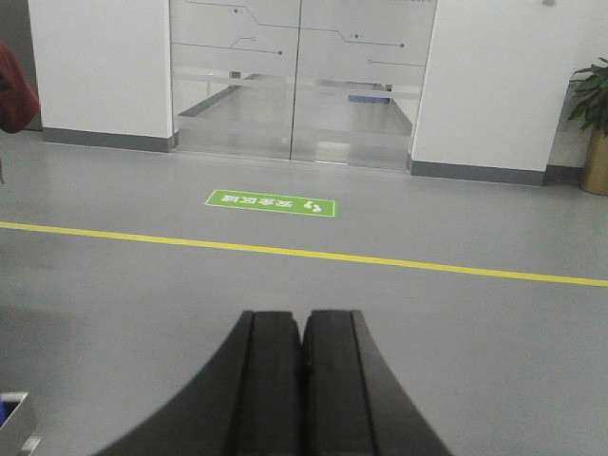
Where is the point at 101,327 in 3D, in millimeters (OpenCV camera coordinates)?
(-657, 405, 1583)

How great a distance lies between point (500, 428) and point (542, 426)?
0.131 meters

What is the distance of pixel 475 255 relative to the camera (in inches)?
90.84

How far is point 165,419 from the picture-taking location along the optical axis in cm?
8.9

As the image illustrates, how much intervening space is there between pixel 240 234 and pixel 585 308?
5.036 ft

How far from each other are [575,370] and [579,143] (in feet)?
8.276

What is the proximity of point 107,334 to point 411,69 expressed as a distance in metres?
2.680

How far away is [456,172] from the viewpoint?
349.4cm

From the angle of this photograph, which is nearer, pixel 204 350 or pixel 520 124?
pixel 204 350

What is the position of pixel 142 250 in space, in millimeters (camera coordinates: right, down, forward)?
(-690, 194, 2112)

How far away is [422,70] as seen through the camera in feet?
10.887

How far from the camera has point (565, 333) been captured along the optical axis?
5.680ft

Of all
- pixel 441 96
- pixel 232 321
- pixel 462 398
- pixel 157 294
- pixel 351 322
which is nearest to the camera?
pixel 351 322

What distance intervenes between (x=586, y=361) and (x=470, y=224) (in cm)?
115.8

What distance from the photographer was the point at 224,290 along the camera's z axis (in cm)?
185.0

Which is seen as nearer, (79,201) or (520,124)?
(79,201)

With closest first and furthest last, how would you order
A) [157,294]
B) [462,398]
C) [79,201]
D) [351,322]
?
[351,322]
[462,398]
[157,294]
[79,201]

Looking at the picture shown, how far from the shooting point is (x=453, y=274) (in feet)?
6.922

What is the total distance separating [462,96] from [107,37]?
255.1 centimetres

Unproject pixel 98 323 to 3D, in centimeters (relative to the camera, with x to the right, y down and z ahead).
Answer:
(-67.3, 39.6, 159.8)

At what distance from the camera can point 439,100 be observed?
3344 millimetres

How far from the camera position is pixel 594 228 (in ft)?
9.030

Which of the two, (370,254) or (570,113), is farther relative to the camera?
(570,113)
